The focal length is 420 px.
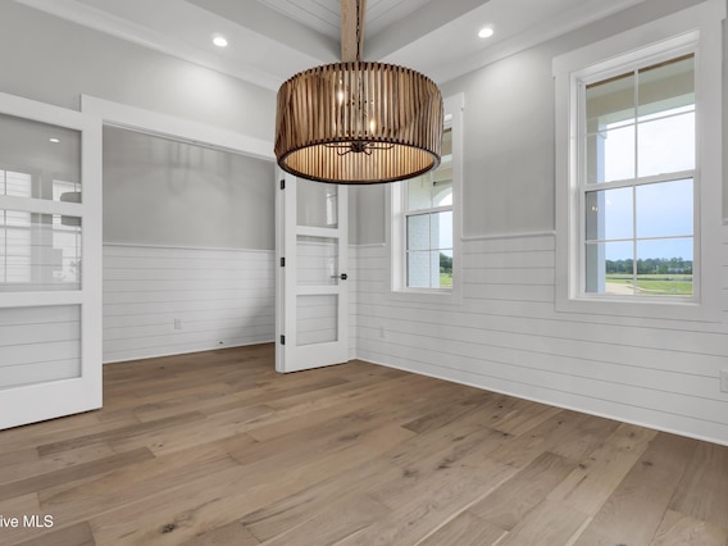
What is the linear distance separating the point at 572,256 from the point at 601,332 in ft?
1.73

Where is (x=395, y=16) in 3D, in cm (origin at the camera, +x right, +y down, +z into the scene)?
(24, -201, 333)

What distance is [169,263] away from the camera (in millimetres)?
4721

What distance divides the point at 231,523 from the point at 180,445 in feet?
2.77

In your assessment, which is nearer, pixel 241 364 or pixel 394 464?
pixel 394 464

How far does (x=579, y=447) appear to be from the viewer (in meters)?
2.29

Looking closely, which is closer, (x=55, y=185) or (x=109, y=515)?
(x=109, y=515)

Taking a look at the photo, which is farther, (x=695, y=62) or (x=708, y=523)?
(x=695, y=62)

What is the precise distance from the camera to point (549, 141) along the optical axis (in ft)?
9.93

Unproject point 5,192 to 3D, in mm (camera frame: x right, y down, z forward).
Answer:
(-2124, -474, 2428)

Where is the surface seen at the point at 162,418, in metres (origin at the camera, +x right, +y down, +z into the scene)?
(-1.28, 0.92, 2.64)

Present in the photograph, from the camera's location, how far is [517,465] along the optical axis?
2.05 meters

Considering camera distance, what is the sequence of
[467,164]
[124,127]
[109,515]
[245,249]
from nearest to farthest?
[109,515]
[124,127]
[467,164]
[245,249]

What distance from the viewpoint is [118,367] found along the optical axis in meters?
4.04

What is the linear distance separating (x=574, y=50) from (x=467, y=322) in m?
2.08

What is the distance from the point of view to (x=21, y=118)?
8.19 ft

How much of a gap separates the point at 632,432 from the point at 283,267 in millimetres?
2825

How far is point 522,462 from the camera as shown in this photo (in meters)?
2.10

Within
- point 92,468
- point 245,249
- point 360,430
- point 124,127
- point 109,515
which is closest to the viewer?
point 109,515

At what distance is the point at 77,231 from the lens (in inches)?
107

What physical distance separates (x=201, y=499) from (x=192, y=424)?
0.91 m

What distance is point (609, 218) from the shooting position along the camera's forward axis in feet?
9.45

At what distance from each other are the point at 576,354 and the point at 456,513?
66.5 inches
